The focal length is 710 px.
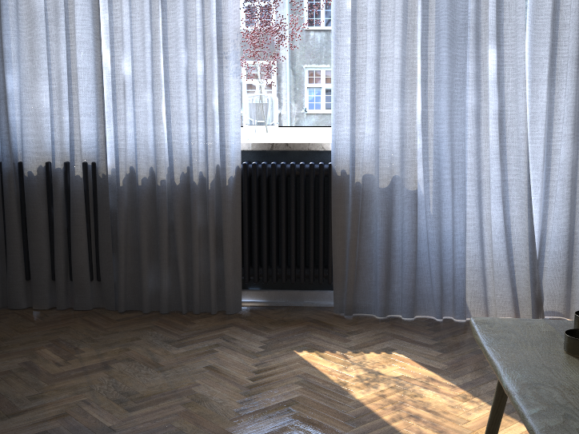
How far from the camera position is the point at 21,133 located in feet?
11.4

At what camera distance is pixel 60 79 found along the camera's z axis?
11.3ft

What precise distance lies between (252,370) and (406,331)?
83 cm

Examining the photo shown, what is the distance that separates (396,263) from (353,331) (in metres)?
0.43

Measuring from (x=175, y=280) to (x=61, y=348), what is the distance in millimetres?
704

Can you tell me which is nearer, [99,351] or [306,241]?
[99,351]

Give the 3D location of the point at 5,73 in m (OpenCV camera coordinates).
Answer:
(-1.37, -0.69, 3.47)

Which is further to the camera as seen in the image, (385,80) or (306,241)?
(306,241)

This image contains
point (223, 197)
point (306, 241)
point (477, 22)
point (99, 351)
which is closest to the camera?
point (99, 351)

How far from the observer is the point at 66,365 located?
9.10 feet

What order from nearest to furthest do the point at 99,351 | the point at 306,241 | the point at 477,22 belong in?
the point at 99,351 < the point at 477,22 < the point at 306,241

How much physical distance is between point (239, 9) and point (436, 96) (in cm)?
100

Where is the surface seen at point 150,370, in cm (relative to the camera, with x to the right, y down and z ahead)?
(-53, 59, 271)

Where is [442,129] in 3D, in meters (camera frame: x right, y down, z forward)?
(0.71, -0.41, 3.30)

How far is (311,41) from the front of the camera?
3.69 meters

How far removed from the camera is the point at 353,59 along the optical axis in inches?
128

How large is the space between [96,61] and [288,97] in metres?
0.98

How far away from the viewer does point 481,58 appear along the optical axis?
3.18 metres

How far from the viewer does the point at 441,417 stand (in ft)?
7.41

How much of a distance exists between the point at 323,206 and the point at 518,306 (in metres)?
1.04

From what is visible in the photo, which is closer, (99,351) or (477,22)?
(99,351)

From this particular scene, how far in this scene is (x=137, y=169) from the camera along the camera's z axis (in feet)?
11.2

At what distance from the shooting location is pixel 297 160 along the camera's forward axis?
11.7ft
